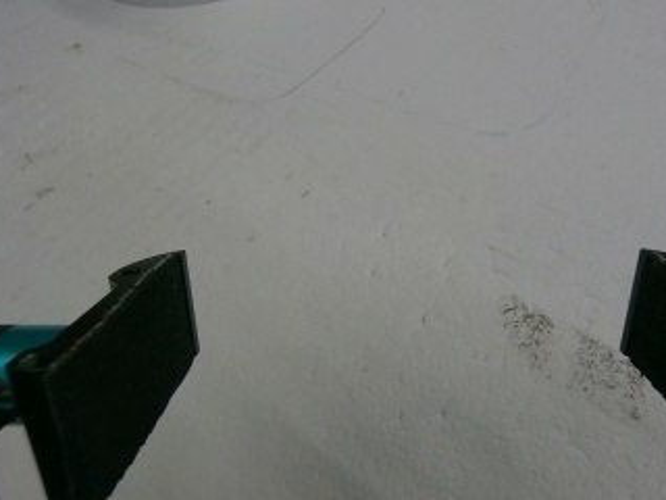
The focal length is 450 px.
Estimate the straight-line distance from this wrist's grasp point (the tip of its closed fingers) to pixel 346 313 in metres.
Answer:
0.058

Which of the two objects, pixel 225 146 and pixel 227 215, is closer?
pixel 227 215

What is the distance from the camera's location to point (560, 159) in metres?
0.205

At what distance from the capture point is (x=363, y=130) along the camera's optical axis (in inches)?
9.08

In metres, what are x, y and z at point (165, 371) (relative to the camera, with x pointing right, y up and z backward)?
(-0.030, -0.022, -0.082)

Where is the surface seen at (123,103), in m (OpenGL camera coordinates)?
(-0.120, 0.084, -0.266)

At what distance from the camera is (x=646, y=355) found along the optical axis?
8.8 cm

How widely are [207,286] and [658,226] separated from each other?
0.183 metres

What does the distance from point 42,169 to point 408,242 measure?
0.188 m

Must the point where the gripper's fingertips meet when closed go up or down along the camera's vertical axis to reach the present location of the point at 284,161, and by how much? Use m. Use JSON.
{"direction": "up", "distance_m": 0.049}

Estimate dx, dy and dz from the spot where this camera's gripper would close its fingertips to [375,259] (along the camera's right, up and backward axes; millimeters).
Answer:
(2, 3, -68)

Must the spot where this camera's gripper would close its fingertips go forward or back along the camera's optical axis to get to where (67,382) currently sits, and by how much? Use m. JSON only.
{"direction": "back", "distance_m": 0.053}

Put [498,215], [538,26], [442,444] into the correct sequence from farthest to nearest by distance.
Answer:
[538,26] > [498,215] > [442,444]

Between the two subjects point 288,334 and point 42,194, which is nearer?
point 288,334

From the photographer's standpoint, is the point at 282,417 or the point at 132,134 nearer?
the point at 282,417

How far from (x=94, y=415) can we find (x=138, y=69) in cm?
27.7

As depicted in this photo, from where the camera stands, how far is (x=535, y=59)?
0.256m

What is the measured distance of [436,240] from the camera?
183mm

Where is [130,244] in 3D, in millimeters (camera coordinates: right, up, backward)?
(-86, 2, -198)

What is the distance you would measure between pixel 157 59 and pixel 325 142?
0.144 meters

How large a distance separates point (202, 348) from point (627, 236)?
170 millimetres

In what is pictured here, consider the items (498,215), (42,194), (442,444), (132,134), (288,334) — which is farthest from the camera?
(132,134)

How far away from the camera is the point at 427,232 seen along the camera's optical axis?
7.31 inches

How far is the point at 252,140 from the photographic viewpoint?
9.19 inches

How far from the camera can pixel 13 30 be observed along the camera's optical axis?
1.111ft

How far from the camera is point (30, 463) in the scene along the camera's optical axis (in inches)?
5.75
